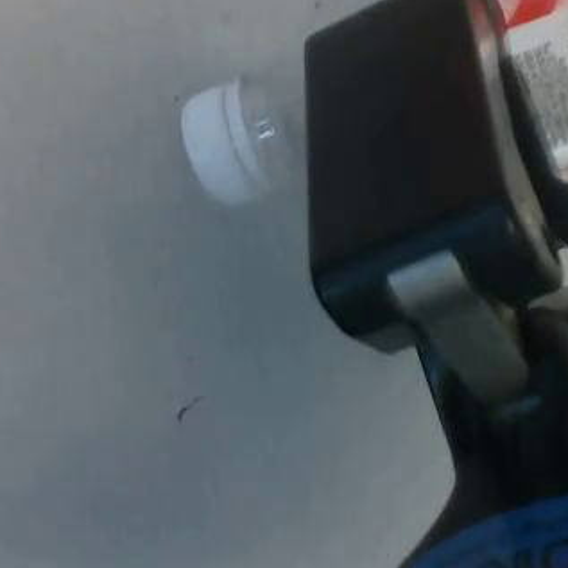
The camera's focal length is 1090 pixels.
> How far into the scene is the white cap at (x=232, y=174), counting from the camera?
288 millimeters
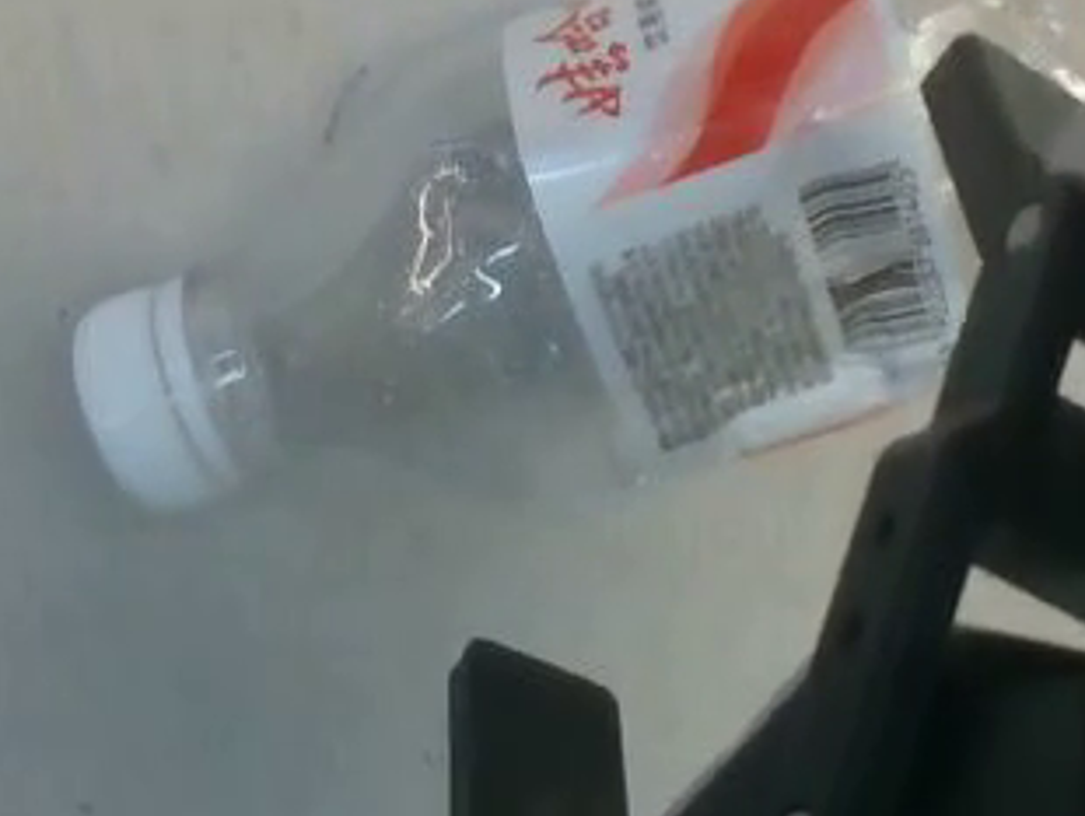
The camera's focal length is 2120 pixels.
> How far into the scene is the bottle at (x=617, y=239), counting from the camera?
264 millimeters
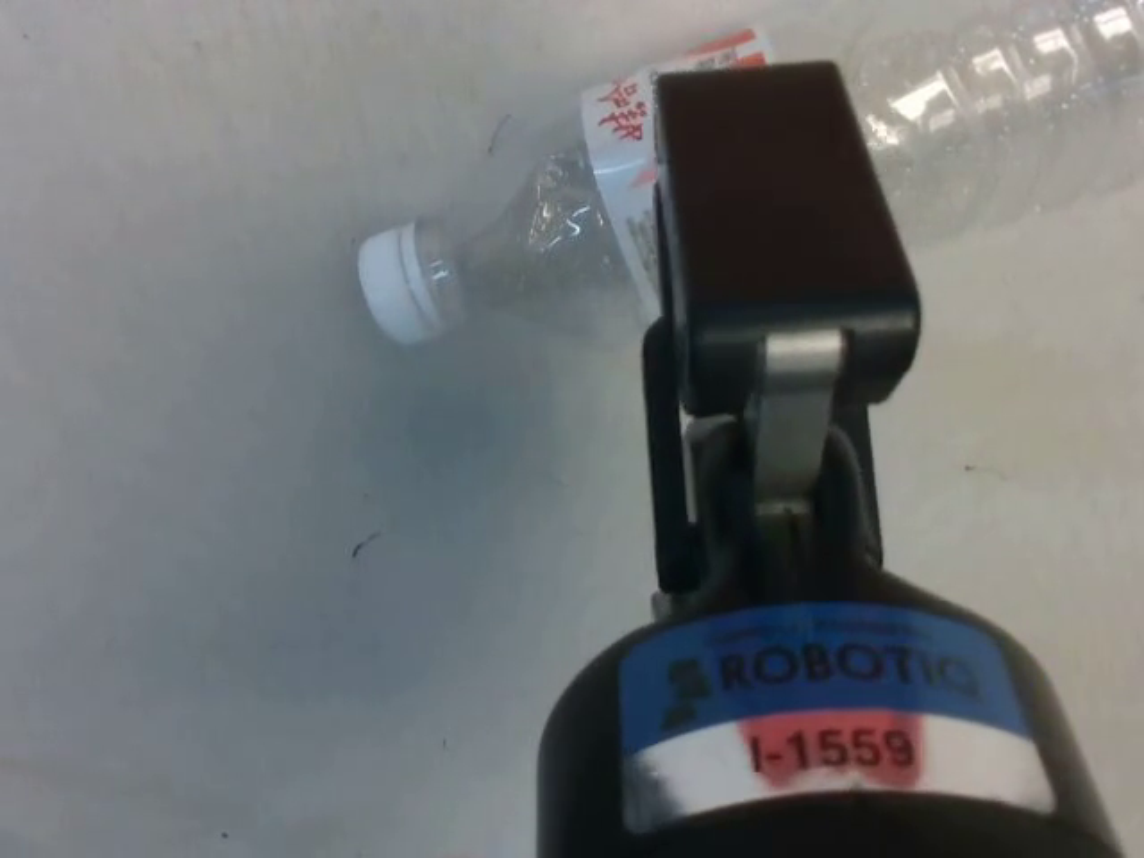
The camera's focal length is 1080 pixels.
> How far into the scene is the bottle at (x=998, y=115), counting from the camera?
250 millimeters
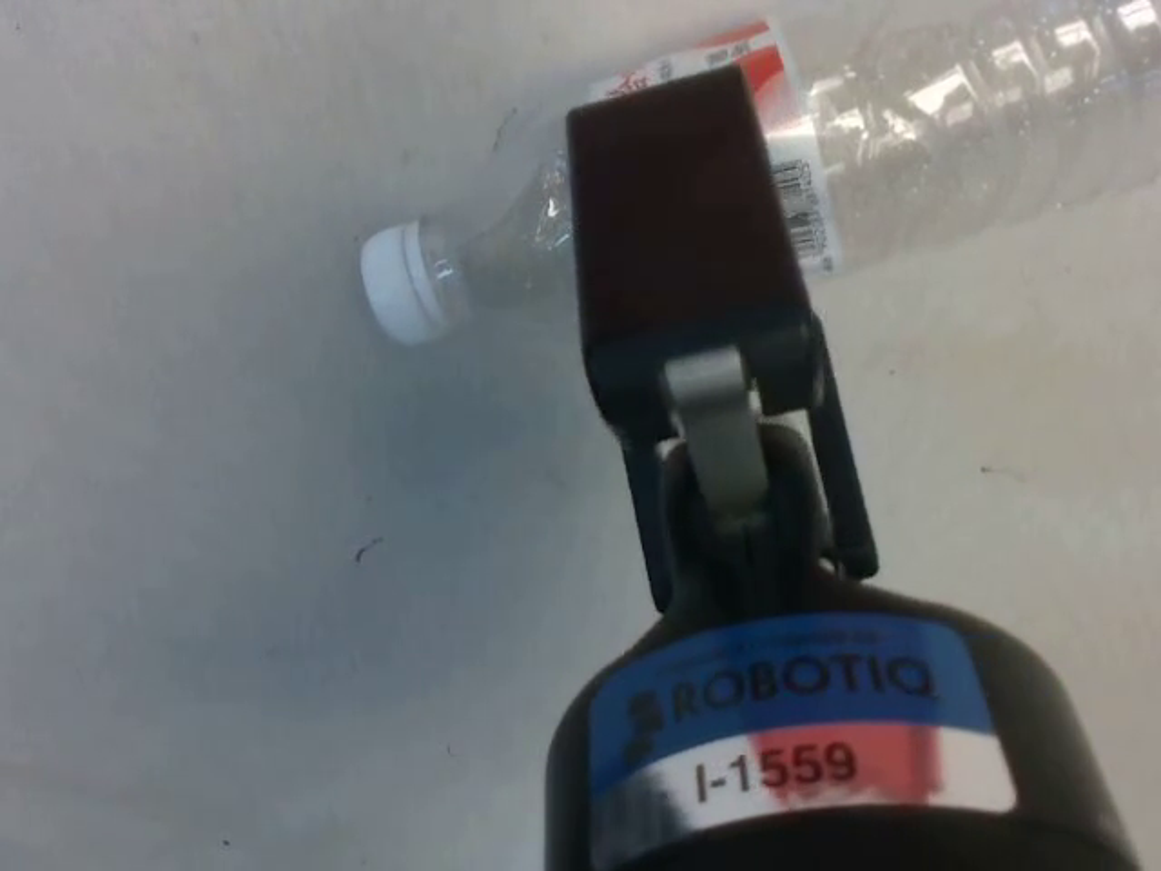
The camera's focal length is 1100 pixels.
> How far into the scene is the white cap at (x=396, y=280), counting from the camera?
289 millimeters
